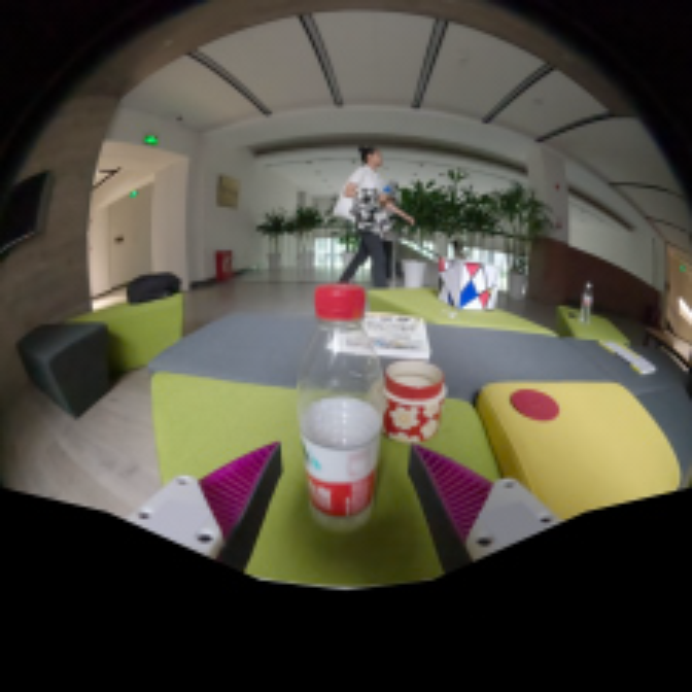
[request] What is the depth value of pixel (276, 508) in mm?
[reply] 242
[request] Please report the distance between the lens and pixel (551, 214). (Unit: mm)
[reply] 3165
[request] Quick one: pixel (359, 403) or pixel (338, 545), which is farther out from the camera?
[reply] pixel (338, 545)
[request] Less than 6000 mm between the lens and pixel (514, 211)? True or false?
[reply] True
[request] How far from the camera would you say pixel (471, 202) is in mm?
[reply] 3331
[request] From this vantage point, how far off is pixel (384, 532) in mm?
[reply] 217
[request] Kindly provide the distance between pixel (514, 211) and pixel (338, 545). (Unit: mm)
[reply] 4556
